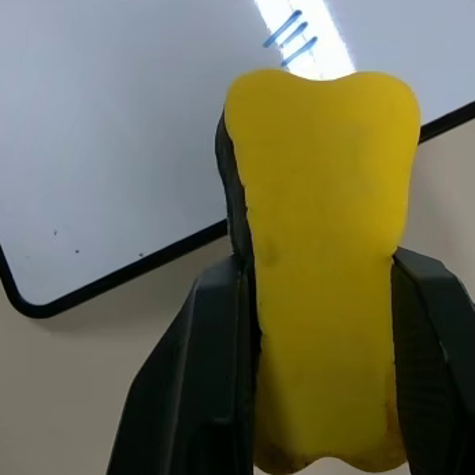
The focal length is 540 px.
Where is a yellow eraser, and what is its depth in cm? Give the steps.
Location: (322, 238)
Edge pixels: (317, 459), (322, 80)
Apparent size = sqrt((322 - 317)^2 + (459 - 80)^2) = 379 px
True size: about 6.6 cm
Distance from the camera = focal length * true size / apparent size = 540 * 6.6 / 379 = 9.4 cm
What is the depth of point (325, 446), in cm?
8.6
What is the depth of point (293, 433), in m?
0.085
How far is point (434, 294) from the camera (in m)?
0.078
